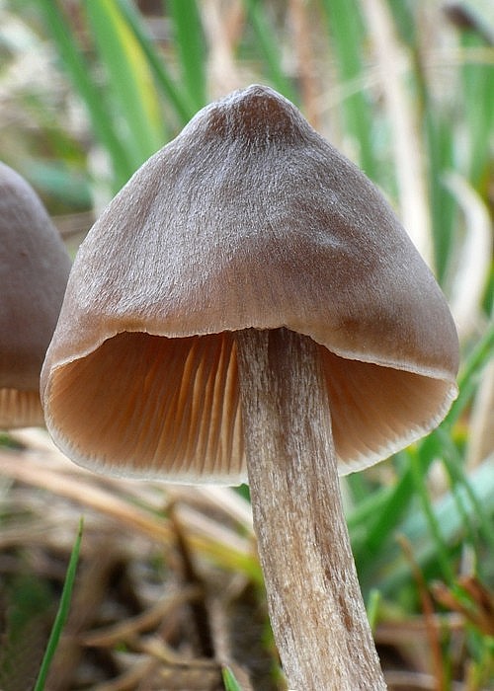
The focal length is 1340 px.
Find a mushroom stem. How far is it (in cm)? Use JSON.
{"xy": [301, 515], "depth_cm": 7.8}
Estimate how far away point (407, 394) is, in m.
0.09
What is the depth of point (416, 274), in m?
0.07
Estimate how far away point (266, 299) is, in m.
0.07
